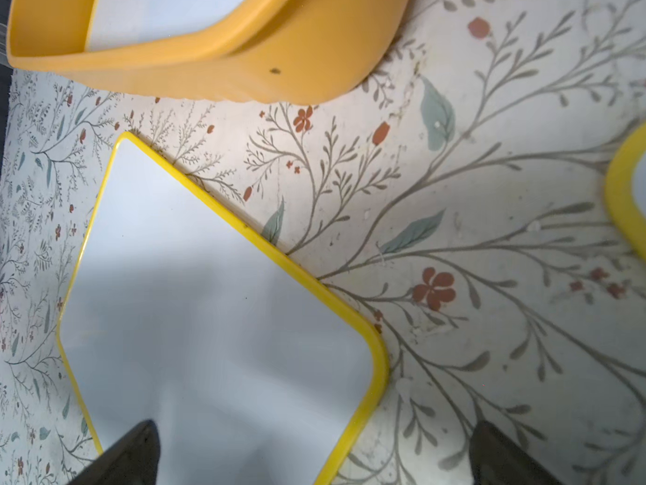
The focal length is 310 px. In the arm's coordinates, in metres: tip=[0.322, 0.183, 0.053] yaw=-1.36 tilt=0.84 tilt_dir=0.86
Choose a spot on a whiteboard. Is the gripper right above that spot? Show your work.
Whiteboard: at (202, 343)
Spot straight below the gripper: (378, 408)
Gap right in the image ≈ -0.115 m
Gap up in the image ≈ 0.020 m
Image right, in the arm's axes = (cos(yaw), sin(yaw)) = (cos(-1.36), sin(-1.36)) = (0.209, -0.978)
Image up, in the arm's axes = (-sin(yaw), cos(yaw)) = (0.978, 0.209)
Move = gap right × image right + gap up × image up = -0.115 × (0.209, -0.978) + 0.020 × (0.978, 0.209) = (-0.004, 0.117) m
Goal = tip + move = (0.322, 0.183) + (-0.004, 0.117) = (0.318, 0.300) m
Length of the move = √((-0.004)² + 0.117²) = 0.117 m
Lined up (within 0.02 m)? 0.117 ≥ 0.02, so no
